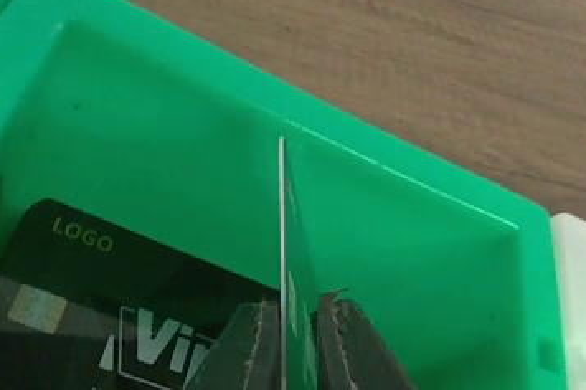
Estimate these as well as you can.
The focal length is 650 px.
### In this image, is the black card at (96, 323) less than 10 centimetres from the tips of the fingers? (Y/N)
Y.

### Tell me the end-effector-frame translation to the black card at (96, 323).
4.7 centimetres to the left, 3.7 centimetres down and 4.2 centimetres forward.

